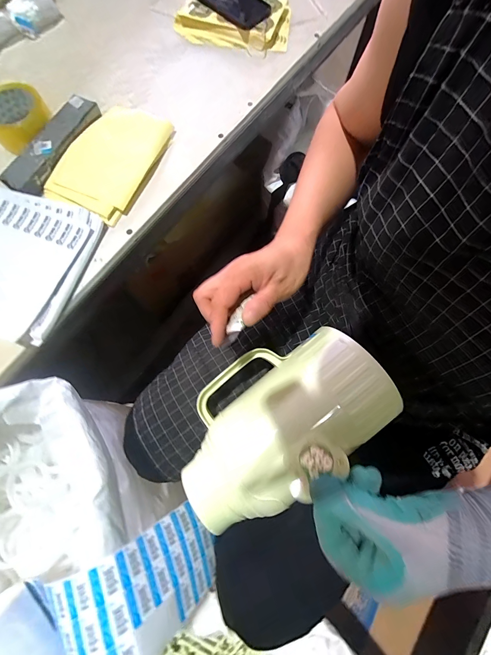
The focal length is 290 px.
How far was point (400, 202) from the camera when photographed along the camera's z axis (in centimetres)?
24.0

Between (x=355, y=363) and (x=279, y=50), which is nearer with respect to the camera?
(x=355, y=363)

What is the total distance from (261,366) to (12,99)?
63.2cm

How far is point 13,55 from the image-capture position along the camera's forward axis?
574 millimetres

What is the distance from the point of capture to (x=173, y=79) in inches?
22.12

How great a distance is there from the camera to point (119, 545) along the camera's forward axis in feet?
1.05

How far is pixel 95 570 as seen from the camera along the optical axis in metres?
0.30

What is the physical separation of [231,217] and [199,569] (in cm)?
78.5

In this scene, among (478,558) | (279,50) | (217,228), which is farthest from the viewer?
(217,228)

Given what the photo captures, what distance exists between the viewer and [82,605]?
0.29 metres

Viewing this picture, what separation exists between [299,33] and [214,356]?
66.7cm

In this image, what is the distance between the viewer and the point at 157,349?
2.998ft

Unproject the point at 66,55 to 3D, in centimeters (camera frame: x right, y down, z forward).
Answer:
(-35.1, -53.3, 56.9)

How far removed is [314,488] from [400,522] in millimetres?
62

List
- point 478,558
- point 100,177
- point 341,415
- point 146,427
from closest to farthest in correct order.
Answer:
point 478,558
point 341,415
point 146,427
point 100,177

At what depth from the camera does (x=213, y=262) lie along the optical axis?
92.3 cm

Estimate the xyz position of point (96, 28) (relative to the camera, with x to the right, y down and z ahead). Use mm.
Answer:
(-300, -602, 585)

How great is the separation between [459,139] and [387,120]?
0.190 ft

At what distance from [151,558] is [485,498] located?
34.3 cm

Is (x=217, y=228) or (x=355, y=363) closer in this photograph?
(x=355, y=363)

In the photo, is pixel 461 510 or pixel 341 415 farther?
pixel 341 415

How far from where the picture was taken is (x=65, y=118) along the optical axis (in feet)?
1.64

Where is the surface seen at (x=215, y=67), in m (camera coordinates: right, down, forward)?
(-0.059, -0.504, 0.565)
